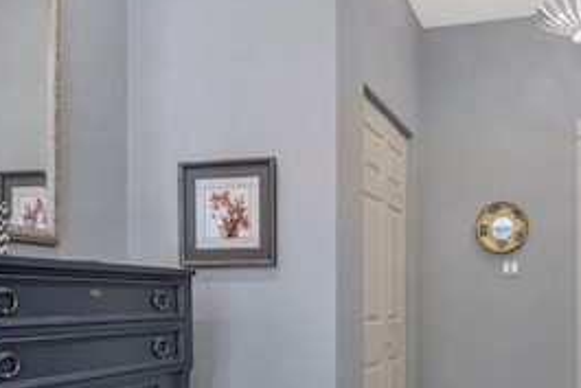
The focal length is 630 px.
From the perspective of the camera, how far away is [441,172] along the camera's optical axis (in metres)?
3.82

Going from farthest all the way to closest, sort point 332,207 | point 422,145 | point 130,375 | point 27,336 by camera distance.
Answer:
1. point 422,145
2. point 332,207
3. point 130,375
4. point 27,336

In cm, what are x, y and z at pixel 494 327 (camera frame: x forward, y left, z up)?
(353, -122, -79)

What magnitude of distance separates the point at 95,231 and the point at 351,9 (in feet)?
4.52

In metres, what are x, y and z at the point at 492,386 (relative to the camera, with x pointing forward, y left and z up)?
(3.48, -1.20, -1.14)

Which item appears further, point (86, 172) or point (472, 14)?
point (472, 14)

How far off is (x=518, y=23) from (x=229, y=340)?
254 centimetres

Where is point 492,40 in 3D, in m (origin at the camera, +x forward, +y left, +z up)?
(3.80, -1.22, 0.90)

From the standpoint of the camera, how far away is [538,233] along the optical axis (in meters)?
3.51

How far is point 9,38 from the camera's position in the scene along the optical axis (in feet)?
8.07

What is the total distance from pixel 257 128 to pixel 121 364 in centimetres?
111

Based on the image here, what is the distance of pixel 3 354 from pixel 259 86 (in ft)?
4.76

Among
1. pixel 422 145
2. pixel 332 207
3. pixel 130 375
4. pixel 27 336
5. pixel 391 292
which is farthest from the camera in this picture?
pixel 422 145

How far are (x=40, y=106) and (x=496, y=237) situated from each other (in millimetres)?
2398

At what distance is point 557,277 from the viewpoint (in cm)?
343

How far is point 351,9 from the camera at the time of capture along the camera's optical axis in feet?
9.13

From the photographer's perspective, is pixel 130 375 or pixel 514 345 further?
pixel 514 345

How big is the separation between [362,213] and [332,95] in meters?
0.57

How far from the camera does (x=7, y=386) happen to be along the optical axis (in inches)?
63.9

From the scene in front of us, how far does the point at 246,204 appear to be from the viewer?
8.61ft

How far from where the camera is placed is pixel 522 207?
3.58 metres

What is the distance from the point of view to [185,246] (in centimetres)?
272

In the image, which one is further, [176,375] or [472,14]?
[472,14]
